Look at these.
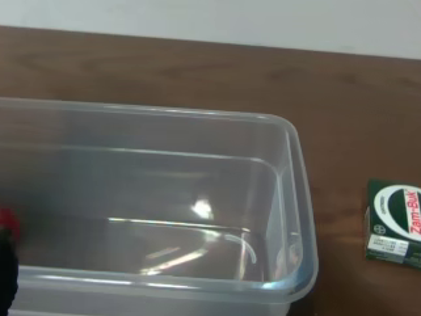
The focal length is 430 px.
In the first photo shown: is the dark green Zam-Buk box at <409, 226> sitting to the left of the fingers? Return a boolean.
false

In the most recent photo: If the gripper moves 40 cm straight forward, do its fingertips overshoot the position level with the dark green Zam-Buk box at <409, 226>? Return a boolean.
true

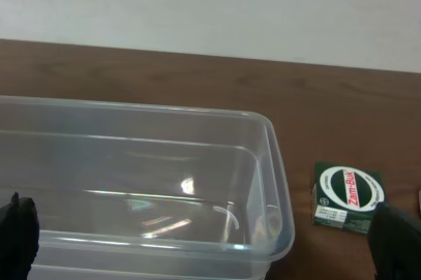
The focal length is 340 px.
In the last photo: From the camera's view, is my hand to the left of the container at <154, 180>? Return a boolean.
false

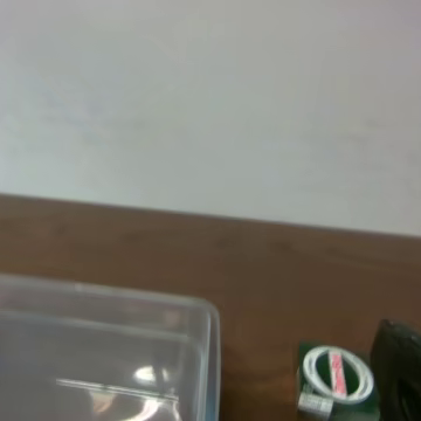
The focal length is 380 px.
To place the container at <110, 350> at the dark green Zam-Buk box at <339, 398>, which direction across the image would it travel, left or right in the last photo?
right

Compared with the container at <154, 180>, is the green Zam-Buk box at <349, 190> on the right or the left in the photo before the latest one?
right

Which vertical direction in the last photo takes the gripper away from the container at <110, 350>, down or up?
up

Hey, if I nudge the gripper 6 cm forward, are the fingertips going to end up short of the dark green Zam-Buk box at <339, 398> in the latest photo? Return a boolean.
true

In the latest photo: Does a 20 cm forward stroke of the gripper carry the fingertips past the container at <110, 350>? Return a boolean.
true

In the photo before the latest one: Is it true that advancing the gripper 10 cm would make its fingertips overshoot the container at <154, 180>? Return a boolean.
false

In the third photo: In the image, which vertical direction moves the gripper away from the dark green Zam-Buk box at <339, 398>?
up

